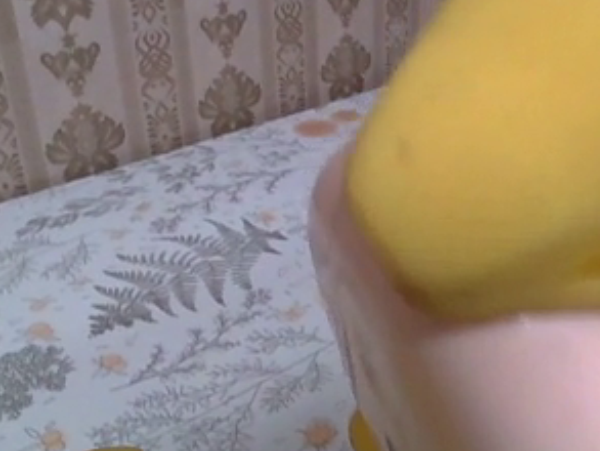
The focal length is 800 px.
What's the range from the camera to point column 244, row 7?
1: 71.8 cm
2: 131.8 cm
1
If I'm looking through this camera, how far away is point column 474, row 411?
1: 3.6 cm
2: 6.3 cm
2
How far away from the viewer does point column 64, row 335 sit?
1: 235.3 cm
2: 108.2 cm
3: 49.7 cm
3
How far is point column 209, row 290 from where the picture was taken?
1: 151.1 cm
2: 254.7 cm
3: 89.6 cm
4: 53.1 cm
4
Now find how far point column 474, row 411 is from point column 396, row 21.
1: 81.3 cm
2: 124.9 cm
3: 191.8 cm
1
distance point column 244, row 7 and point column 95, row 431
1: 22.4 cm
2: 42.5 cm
2
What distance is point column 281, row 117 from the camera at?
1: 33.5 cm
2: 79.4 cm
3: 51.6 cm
2
